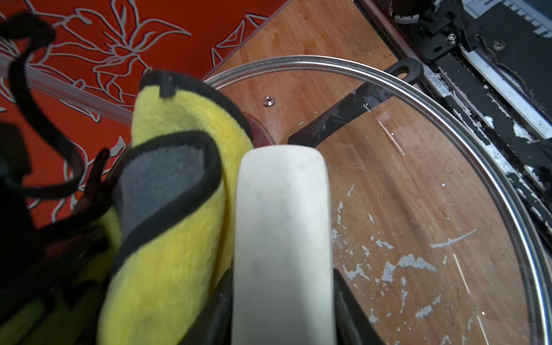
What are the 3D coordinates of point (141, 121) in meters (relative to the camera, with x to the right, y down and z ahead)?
(-0.065, -0.024, 0.099)

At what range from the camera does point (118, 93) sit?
0.629 m

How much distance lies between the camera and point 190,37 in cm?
55.7

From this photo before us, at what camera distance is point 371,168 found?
0.294 meters

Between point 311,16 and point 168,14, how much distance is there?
14.08 inches

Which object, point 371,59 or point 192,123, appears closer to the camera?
point 192,123

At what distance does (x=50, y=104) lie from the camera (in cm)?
54.6

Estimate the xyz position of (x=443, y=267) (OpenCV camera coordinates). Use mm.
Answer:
(195, 103, 230)

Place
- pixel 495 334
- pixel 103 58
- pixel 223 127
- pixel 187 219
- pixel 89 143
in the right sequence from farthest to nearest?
1. pixel 89 143
2. pixel 103 58
3. pixel 495 334
4. pixel 223 127
5. pixel 187 219

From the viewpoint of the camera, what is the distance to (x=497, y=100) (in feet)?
0.775

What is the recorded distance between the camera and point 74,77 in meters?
0.554

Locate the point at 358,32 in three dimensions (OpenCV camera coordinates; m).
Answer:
(0.150, -0.238, 0.350)

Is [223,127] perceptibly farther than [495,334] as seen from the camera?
No

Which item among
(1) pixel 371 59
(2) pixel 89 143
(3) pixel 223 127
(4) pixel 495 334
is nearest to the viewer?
(3) pixel 223 127

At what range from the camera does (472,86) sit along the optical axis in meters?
0.251

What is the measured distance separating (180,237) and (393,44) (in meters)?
0.397

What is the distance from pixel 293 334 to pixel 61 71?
78.9 centimetres

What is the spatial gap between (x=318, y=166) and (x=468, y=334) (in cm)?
28.0

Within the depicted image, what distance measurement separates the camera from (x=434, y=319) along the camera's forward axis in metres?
0.226

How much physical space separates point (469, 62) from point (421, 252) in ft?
0.801

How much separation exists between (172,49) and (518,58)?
707mm

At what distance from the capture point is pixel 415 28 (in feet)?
0.967

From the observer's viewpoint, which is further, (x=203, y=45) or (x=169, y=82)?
(x=203, y=45)
